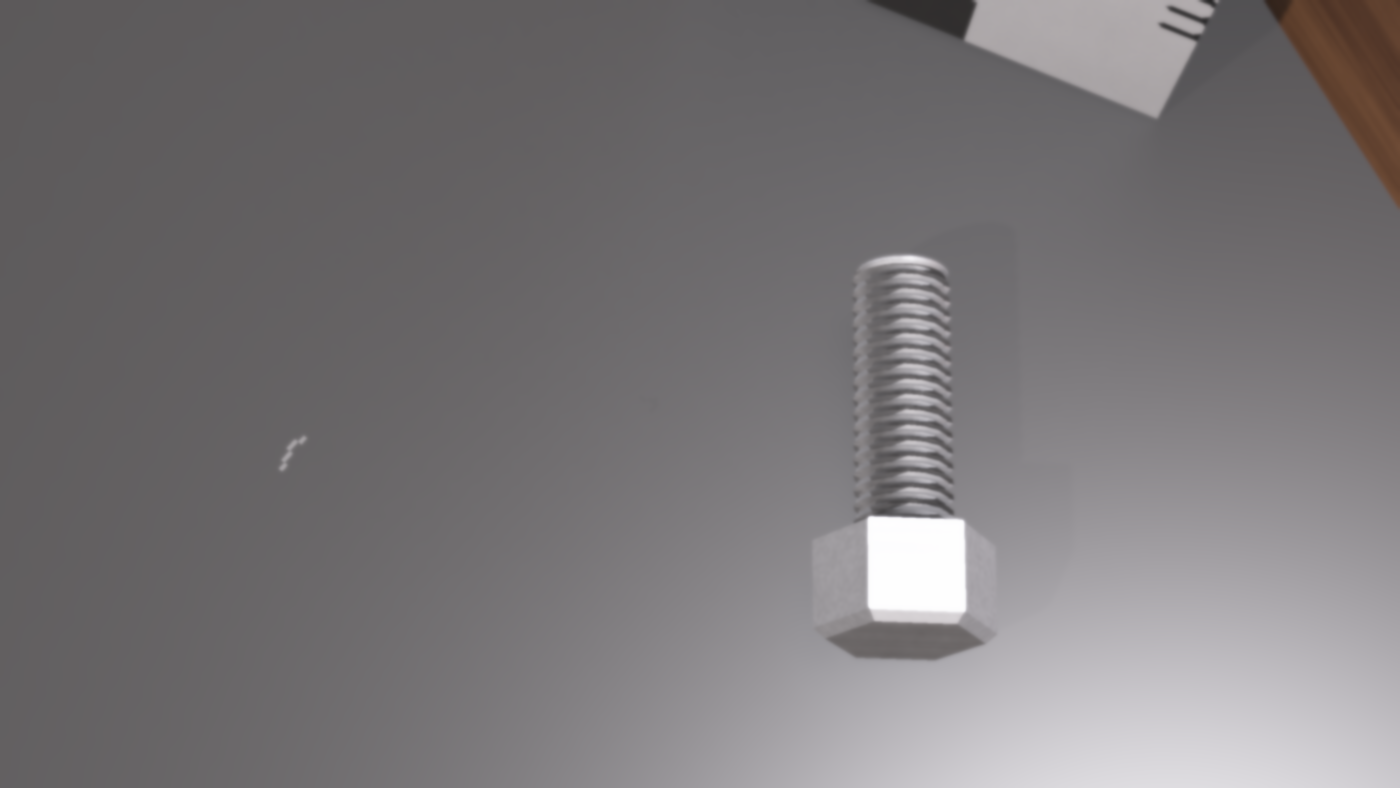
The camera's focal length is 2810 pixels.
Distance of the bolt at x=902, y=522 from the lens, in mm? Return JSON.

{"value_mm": 427}

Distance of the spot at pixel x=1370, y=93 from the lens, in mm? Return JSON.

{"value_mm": 472}

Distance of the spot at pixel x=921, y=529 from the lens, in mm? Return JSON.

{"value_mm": 427}

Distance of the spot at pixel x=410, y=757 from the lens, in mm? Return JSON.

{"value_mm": 435}

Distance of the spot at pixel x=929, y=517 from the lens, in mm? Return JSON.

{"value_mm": 434}

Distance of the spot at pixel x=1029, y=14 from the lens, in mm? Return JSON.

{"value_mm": 468}

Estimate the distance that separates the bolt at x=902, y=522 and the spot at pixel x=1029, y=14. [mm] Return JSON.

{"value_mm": 95}

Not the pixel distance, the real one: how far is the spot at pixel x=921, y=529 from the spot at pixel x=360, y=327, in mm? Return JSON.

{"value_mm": 99}

